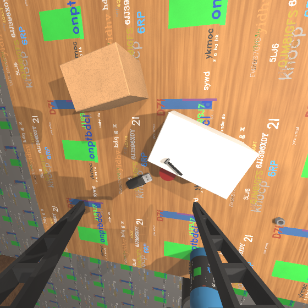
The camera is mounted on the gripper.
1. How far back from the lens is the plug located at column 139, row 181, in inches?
The depth is 9.5 in.
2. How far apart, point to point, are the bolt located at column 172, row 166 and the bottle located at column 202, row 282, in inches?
It's about 6.8 in.
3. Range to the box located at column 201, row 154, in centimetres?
It's about 16.0 cm away.
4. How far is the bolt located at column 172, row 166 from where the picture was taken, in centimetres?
It's 16.6 cm away.
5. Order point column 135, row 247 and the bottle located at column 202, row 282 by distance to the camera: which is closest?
Going with the bottle located at column 202, row 282.
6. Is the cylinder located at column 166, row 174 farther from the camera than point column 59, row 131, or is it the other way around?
Point column 59, row 131 is the farther one.
